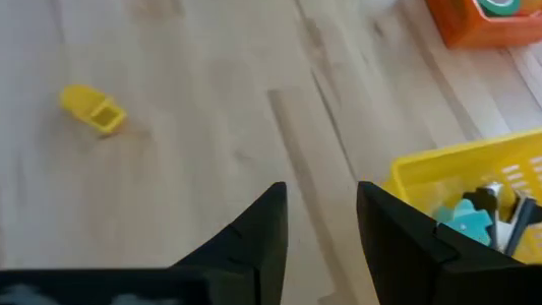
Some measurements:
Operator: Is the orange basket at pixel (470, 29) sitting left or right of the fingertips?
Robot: right
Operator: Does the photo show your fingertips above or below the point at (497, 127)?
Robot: below
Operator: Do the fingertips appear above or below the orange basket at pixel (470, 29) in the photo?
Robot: below
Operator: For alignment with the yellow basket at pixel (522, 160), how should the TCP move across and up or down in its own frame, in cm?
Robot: 16.9 to the right, then 4.8 down
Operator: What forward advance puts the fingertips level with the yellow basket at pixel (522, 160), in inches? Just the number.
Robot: 5.8
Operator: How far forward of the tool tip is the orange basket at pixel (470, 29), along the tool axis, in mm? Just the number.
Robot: 217
